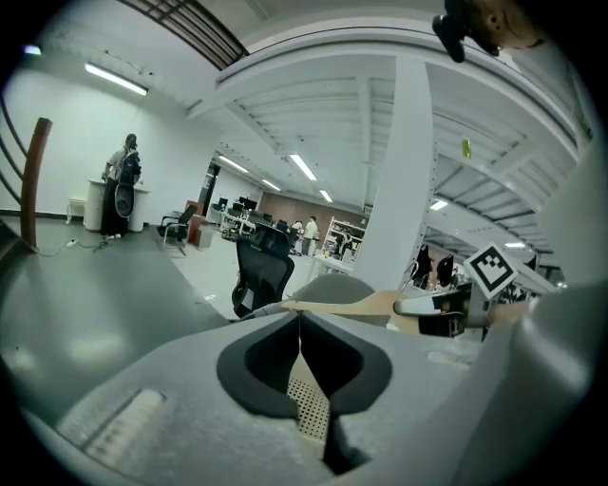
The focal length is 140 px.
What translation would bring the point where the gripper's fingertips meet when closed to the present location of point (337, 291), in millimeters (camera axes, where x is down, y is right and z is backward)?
(136, 128, -402)

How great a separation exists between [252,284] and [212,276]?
5.343ft

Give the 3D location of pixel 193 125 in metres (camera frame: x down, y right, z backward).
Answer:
(-2.536, -2.358, -2.169)

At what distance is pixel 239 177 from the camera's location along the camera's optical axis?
16.652 feet

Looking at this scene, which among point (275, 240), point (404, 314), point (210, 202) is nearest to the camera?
point (404, 314)

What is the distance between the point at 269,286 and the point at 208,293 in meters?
1.324

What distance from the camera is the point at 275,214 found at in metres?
5.719

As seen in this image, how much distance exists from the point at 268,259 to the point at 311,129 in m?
2.488

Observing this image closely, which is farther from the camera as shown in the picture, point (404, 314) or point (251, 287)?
point (251, 287)

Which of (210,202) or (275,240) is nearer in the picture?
(275,240)

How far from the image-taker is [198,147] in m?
2.528

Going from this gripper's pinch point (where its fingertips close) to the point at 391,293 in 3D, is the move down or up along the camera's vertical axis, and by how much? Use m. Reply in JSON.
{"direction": "down", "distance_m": 0.040}

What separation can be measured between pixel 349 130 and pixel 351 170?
1413mm

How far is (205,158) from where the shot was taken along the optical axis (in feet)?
9.250

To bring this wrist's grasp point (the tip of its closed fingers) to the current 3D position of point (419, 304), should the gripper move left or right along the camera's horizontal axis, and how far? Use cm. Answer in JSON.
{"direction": "right", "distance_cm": 16.6}

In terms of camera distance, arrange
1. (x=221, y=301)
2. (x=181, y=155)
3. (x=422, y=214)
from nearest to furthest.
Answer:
(x=422, y=214), (x=221, y=301), (x=181, y=155)

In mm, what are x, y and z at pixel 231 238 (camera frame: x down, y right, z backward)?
(-92, -2356, -4552)

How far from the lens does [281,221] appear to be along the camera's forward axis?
555.5 cm

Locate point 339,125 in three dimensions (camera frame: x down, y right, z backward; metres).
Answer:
(-1.824, 0.601, -1.859)

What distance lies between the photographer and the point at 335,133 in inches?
81.70

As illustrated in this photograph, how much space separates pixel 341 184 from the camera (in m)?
4.261

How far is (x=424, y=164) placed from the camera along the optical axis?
47.9cm

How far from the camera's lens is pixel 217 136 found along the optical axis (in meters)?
2.806

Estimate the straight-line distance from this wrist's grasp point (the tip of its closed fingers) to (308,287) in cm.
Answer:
42.2

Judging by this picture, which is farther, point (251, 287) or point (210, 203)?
point (210, 203)

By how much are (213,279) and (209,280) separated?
7.1cm

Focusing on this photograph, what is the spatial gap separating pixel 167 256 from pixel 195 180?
2.229 metres
